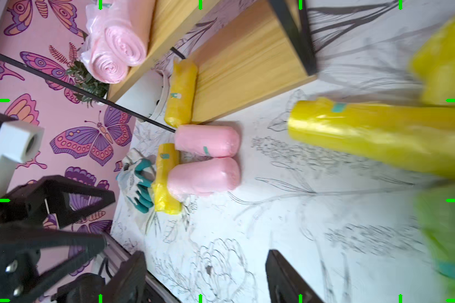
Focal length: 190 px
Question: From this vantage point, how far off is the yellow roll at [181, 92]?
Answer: 0.395 m

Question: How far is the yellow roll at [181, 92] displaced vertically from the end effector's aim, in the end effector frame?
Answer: up 0.023 m

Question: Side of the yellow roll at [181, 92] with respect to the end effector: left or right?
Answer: left

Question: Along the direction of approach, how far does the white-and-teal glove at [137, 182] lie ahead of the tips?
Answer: 0.346 m

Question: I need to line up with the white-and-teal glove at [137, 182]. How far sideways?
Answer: left 0.182 m

